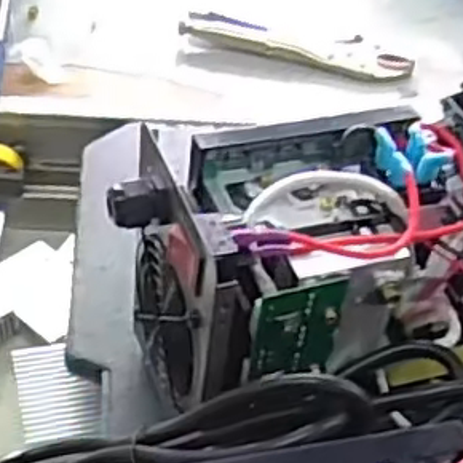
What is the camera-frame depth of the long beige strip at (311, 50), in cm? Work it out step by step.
Edge pixels: (184, 17), (413, 71)
Physical size across the line of sight ~ 21.9 cm
Apparent size = sqrt((413 - 184)**2 + (71 - 17)**2) = 235 px
Focal length ~ 890 px
Distance = focal length * physical size / apparent size = 890 * 21.9 / 235 = 82.9 cm
